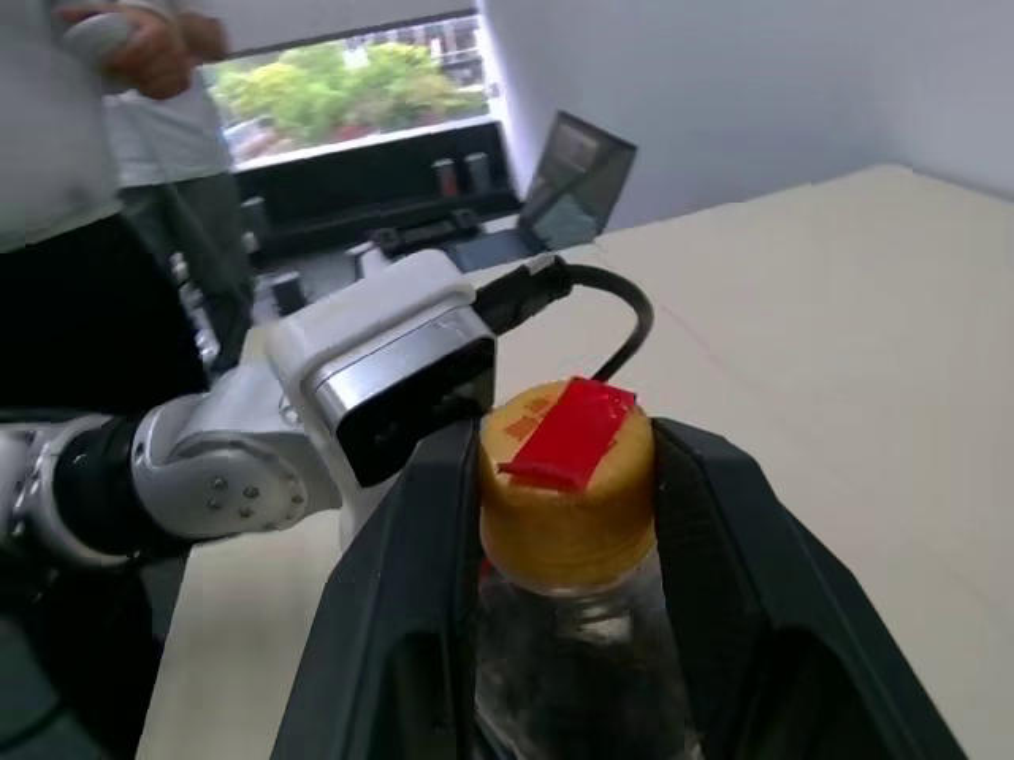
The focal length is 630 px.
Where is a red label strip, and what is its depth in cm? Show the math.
Pixel: (567, 444)
Edges: (543, 419), (605, 455)
Size in pixels = sqrt((605 - 543)^2 + (455 - 419)^2) = 72 px
Physical size ≈ 1.1 cm
Depth = focal length * physical size / size in pixels = 630 * 1.1 / 72 = 9.6 cm
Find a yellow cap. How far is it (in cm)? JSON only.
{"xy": [555, 539], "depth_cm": 8.8}
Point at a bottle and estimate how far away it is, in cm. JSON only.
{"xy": [579, 680], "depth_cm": 10.9}
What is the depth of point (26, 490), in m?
0.24
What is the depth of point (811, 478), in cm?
36.3
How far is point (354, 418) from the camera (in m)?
0.13
